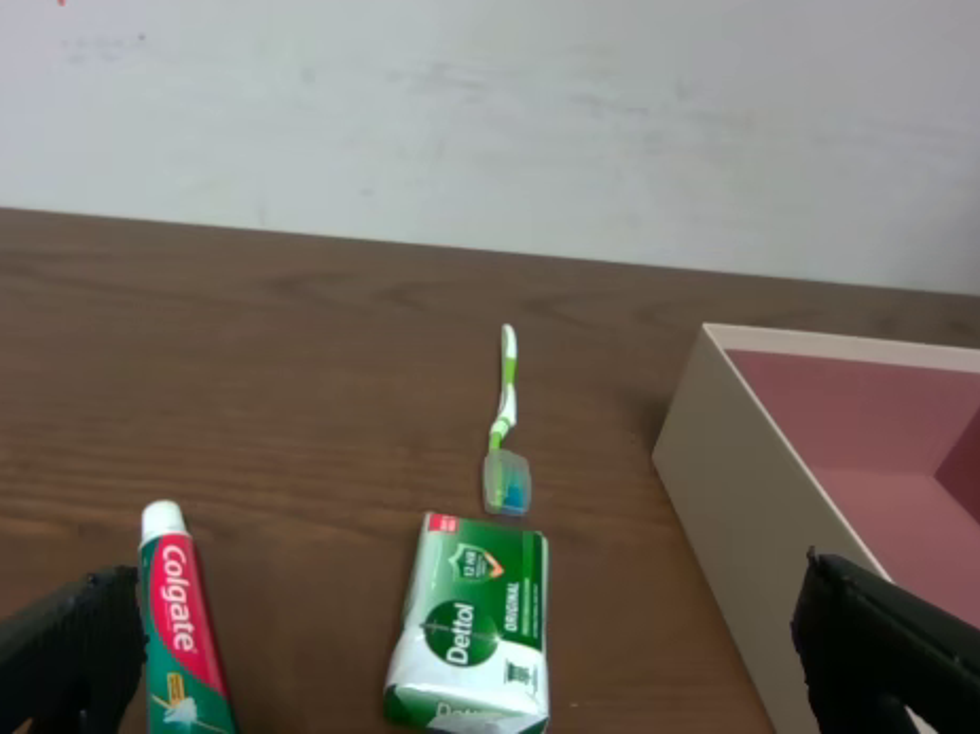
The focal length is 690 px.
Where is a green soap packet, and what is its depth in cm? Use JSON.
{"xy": [466, 682], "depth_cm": 23.7}
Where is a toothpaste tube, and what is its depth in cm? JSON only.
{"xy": [185, 677], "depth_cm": 23.5}
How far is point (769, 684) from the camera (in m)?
0.272
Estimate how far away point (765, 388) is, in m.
0.381
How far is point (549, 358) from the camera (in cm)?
48.5
